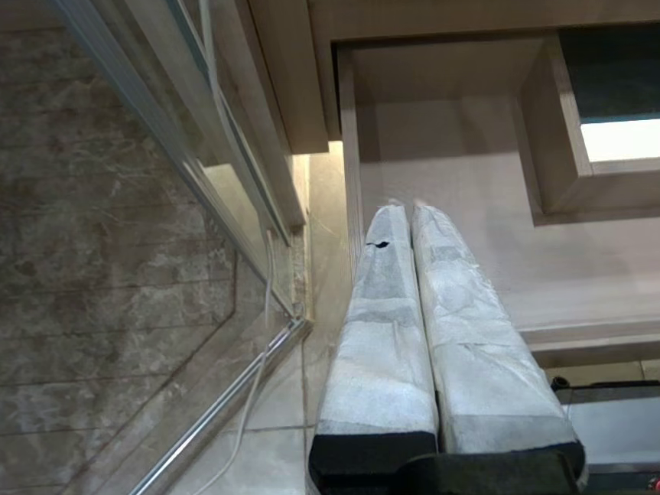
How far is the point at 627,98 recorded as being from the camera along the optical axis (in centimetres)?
73.9

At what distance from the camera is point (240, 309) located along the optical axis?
0.88 m

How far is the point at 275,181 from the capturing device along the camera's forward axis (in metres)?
0.74

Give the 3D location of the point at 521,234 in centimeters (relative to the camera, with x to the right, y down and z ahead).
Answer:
(25.9, -1.7, 65.4)

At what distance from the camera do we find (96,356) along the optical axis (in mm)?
853

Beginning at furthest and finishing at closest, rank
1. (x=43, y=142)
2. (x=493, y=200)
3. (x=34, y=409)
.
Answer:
(x=43, y=142) > (x=34, y=409) > (x=493, y=200)

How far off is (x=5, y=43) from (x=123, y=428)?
895 millimetres

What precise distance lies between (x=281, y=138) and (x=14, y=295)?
59.8cm

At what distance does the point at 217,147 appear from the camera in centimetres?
45.3

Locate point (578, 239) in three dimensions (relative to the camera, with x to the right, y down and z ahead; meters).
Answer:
(0.335, -0.010, 0.646)

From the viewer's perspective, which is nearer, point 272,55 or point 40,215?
point 272,55

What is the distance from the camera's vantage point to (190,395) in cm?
82.1

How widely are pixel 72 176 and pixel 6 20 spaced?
42.5 centimetres

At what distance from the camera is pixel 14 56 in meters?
1.11

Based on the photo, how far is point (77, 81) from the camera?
107.2 centimetres

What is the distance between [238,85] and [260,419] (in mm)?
546

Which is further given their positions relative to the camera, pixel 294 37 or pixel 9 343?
pixel 9 343

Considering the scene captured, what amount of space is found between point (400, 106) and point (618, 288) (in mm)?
395

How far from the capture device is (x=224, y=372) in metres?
0.83

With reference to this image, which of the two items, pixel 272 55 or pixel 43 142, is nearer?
pixel 272 55

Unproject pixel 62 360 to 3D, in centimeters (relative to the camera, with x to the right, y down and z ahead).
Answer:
(-45.2, 19.1, 85.6)

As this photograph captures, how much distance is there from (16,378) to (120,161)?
1.416ft

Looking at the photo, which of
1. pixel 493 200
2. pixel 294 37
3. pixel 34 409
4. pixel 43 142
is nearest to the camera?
pixel 294 37
